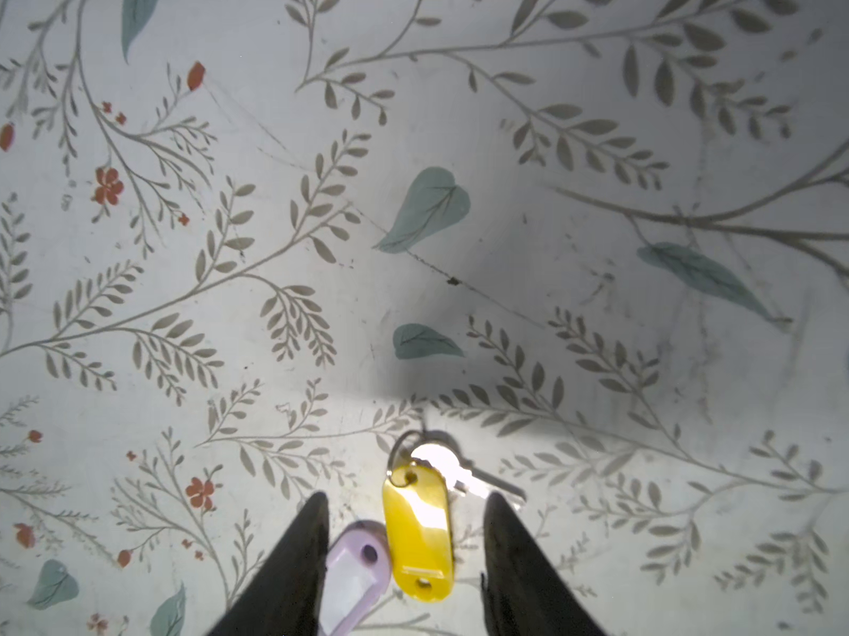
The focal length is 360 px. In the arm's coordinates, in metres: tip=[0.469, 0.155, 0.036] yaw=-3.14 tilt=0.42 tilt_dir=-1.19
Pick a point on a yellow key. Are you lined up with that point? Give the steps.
Yellow key: at (416, 515)
Spot straight below the gripper: (423, 471)
Offset right in the image ≈ -0.002 m
Offset up in the image ≈ -0.014 m
Image right, in the arm's axes = (cos(yaw), sin(yaw)) = (cos(-3.14), sin(-3.14)) = (-1.000, -0.002)
Image up, in the arm's axes = (-sin(yaw), cos(yaw)) = (0.002, -1.000)
Move = offset right · image right + offset up · image up = -0.002 · (-1.000, -0.002) + (-0.014) · (0.002, -1.000) = (0.002, 0.014) m
Goal = tip + move = (0.469, 0.155) + (0.002, 0.014) = (0.471, 0.169) m
Length of the move = √(0.002² + 0.014²) = 0.014 m
Lined up (within 0.02 m)? 0.014 < 0.02, so yes
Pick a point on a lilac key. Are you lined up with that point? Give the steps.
Lilac key: at (356, 581)
Spot straight below the gripper: (423, 471)
Offset right in the image ≈ -0.024 m
Offset up in the image ≈ -0.041 m
Image right, in the arm's axes = (cos(yaw), sin(yaw)) = (cos(-3.14), sin(-3.14)) = (-1.000, -0.002)
Image up, in the arm's axes = (-sin(yaw), cos(yaw)) = (0.002, -1.000)
Move = offset right · image right + offset up · image up = -0.024 · (-1.000, -0.002) + (-0.041) · (0.002, -1.000) = (0.024, 0.041) m
Goal = tip + move = (0.469, 0.155) + (0.024, 0.041) = (0.493, 0.196) m
Length of the move = √(0.024² + 0.041²) = 0.048 m
Lined up (within 0.02 m)? 0.048 ≥ 0.02, so no
